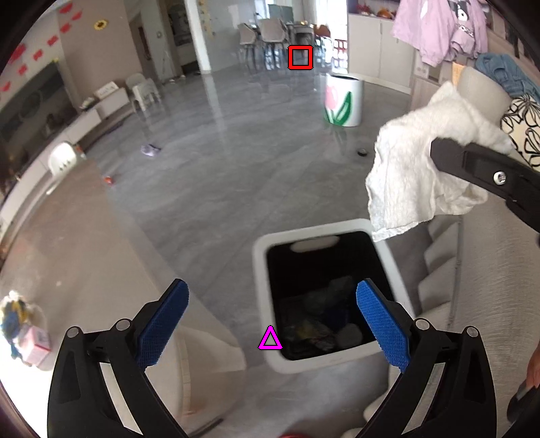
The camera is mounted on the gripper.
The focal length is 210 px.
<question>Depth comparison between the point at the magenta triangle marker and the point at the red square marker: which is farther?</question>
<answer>the point at the red square marker</answer>
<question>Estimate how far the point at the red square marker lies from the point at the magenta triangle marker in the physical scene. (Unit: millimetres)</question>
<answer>about 4023 millimeters</answer>
